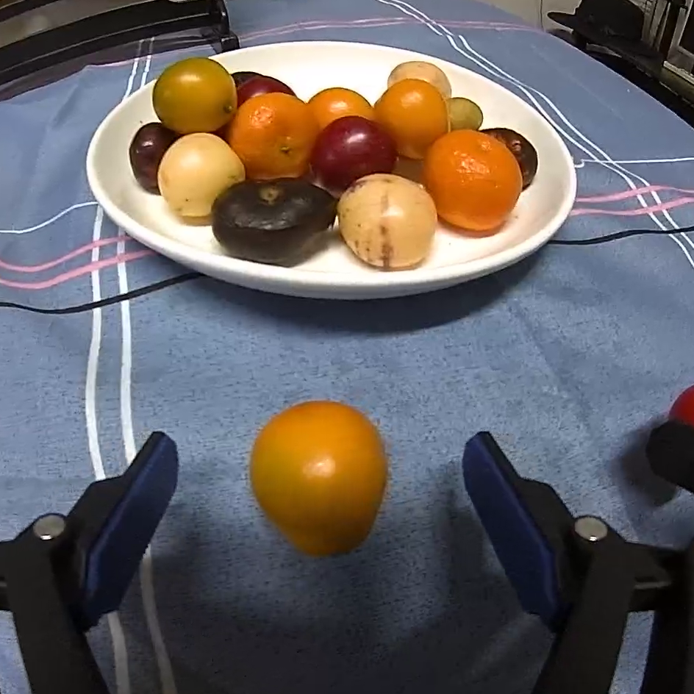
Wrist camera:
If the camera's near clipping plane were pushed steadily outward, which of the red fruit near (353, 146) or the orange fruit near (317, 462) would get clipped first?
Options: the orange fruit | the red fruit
the orange fruit
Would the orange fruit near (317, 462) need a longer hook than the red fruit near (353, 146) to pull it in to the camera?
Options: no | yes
no
